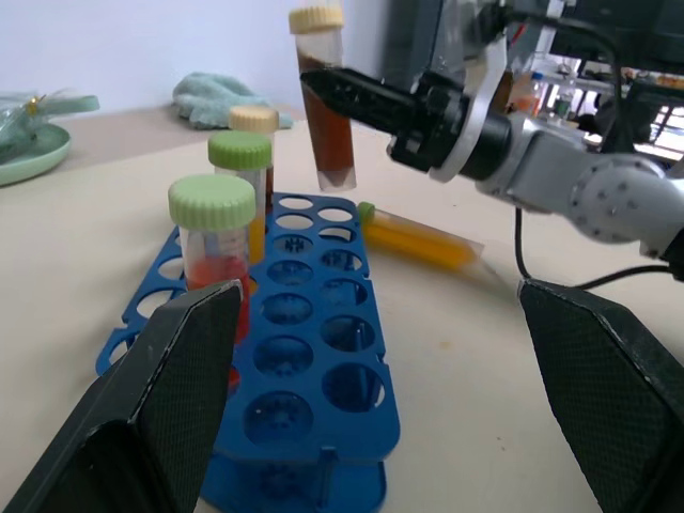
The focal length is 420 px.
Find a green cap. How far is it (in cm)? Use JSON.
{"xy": [205, 202], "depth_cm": 15.8}
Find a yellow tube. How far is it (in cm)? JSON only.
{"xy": [388, 232], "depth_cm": 36.9}
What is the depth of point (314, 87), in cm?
25.6
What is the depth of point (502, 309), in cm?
31.5
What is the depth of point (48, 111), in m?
0.427
